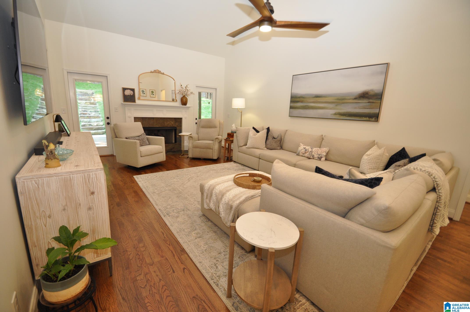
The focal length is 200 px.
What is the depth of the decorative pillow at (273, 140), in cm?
472.8
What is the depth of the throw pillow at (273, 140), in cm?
472.8
